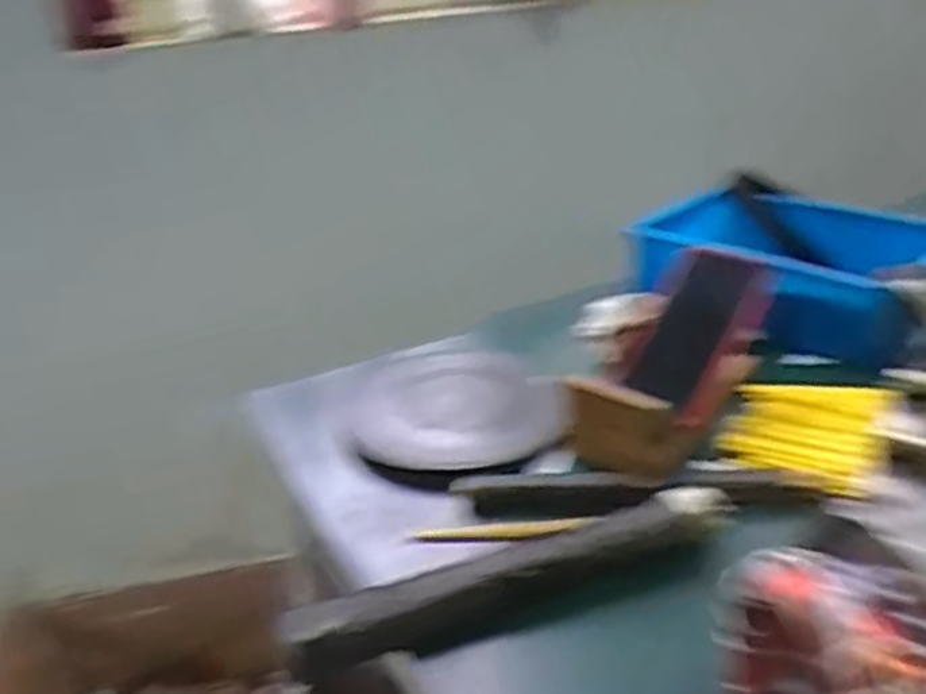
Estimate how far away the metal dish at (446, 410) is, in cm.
72.4
